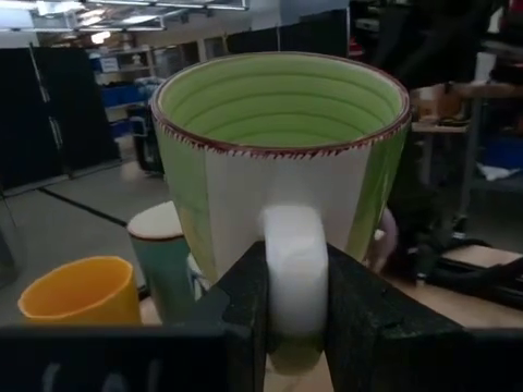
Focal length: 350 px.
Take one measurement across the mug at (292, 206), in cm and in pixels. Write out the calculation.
Physical size: about 7.6 cm
Opposite edges: (161, 156), (371, 237)
Size in the image = sqrt((371 - 161)^2 + (237 - 156)^2) = 225 px
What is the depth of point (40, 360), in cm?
3.5
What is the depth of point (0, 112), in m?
3.988
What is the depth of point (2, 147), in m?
4.055
